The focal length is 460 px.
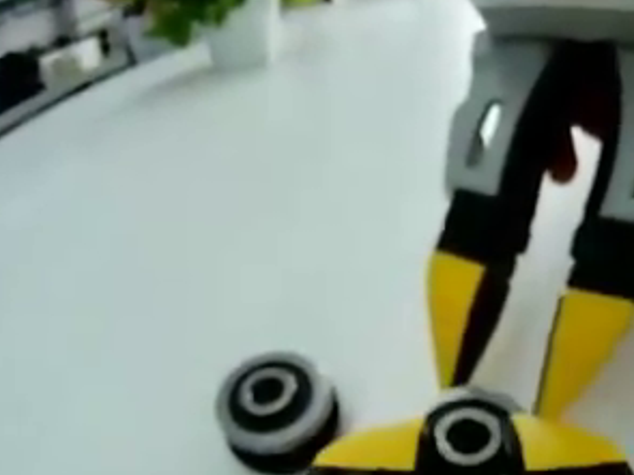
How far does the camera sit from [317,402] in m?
0.14

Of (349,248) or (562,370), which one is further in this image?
(349,248)

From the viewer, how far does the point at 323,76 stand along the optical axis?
0.60 m

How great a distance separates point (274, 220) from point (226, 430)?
0.538ft

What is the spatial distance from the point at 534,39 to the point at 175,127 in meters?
0.47

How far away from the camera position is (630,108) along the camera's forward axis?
0.11 m

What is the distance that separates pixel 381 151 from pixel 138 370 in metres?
0.24

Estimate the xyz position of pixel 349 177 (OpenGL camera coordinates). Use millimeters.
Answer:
(22, 42, -318)

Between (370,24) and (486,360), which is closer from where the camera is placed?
(486,360)

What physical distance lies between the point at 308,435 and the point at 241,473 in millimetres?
35

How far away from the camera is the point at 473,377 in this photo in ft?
0.51

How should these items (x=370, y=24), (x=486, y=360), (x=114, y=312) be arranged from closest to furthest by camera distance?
(x=486, y=360), (x=114, y=312), (x=370, y=24)

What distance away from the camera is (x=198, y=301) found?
23.3cm

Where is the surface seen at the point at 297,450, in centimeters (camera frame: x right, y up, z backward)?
(-1.0, -6.6, -13.4)

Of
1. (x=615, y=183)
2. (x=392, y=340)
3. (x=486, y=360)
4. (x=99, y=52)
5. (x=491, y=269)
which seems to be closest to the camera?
(x=615, y=183)

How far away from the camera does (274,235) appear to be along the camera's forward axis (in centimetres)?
27.3

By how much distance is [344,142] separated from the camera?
14.74 inches

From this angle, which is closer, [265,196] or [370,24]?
[265,196]

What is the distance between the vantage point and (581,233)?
0.11 m

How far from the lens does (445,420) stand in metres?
0.12

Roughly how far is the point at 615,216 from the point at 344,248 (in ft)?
0.51

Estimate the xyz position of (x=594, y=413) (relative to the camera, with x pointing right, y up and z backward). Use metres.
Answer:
(0.090, -0.063, -0.127)

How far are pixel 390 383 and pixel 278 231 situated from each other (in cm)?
13.4
